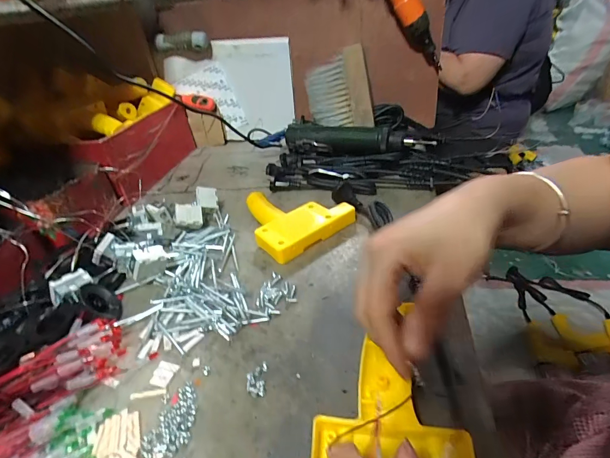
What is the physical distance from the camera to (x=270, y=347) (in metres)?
0.32

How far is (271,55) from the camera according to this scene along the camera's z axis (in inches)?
27.35

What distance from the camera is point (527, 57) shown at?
3.255ft

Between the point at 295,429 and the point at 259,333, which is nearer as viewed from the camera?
the point at 295,429

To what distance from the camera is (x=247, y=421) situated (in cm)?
27.0

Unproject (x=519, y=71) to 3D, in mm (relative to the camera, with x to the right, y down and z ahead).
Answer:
(623, -458, 1012)

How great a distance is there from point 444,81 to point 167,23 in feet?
2.31

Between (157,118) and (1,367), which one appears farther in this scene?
(157,118)

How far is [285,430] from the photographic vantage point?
261 millimetres

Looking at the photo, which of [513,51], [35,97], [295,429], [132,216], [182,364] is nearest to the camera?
[295,429]

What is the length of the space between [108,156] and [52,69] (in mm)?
232

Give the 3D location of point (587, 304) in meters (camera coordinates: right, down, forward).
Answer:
(0.984, 0.261, 1.210)

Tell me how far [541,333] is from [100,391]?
1.27m

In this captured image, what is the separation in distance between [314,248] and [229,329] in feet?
0.48

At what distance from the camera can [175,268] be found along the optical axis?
1.425 feet

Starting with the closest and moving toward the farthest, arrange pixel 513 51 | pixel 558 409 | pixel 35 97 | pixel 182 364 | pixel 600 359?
1. pixel 182 364
2. pixel 558 409
3. pixel 35 97
4. pixel 513 51
5. pixel 600 359

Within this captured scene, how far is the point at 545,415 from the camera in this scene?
40.5 cm

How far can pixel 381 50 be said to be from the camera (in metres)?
0.63

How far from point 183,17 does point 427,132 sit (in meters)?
0.55

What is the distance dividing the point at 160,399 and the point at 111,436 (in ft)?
0.13

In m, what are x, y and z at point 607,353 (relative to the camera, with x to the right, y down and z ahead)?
(0.925, 0.381, 1.064)

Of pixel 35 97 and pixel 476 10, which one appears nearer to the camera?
pixel 35 97

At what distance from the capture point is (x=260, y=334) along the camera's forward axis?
33.8 cm
